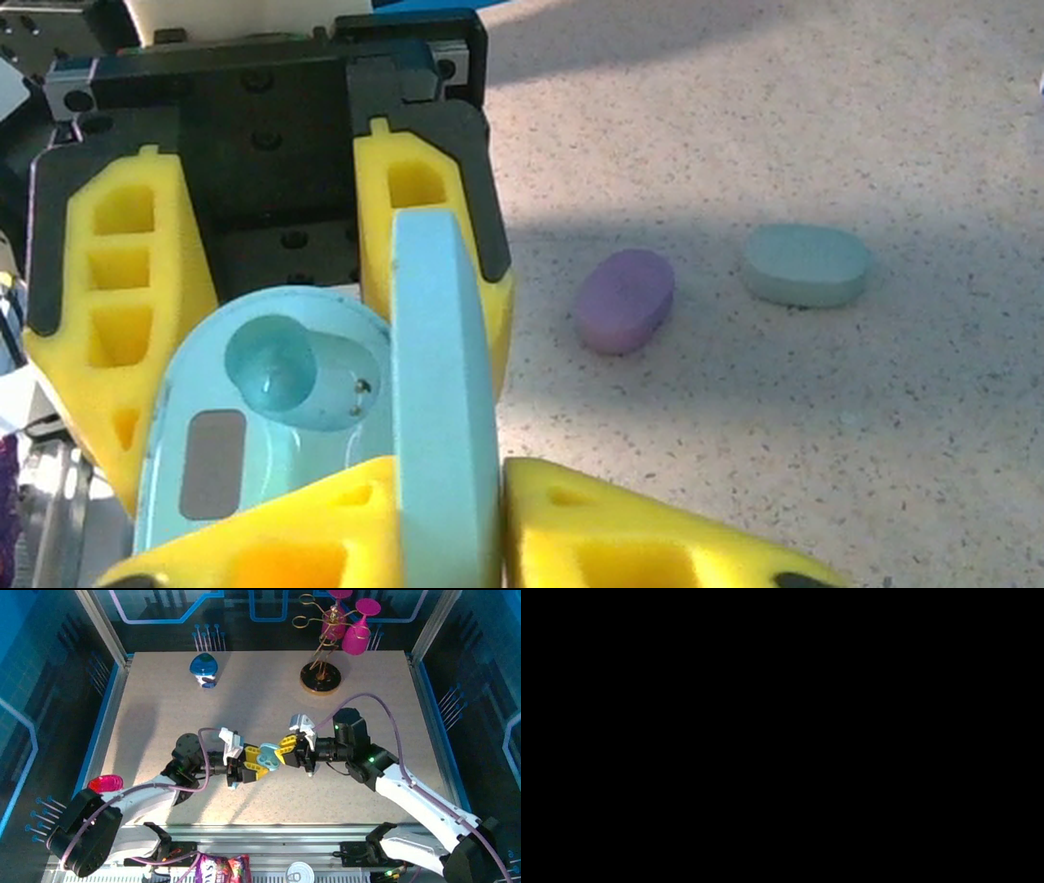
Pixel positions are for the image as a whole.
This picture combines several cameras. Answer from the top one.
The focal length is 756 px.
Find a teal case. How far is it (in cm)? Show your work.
Pixel: (807, 262)
Opposite edges: (807, 223), (807, 307)
Size in the image = 307 - 223 = 84 px
Physical size: about 4.4 cm
Distance = focal length * physical size / size in the image = 756 * 4.4 / 84 = 39.6 cm
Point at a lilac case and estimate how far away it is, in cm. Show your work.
Pixel: (623, 298)
Opposite edges: (585, 341), (664, 259)
Size in the image = sqrt((664 - 585)^2 + (341 - 259)^2) = 114 px
Physical size: about 6.1 cm
Distance = focal length * physical size / size in the image = 756 * 6.1 / 114 = 40.5 cm
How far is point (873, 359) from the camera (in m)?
0.36
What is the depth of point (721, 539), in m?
0.07
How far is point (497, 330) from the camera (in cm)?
13.0
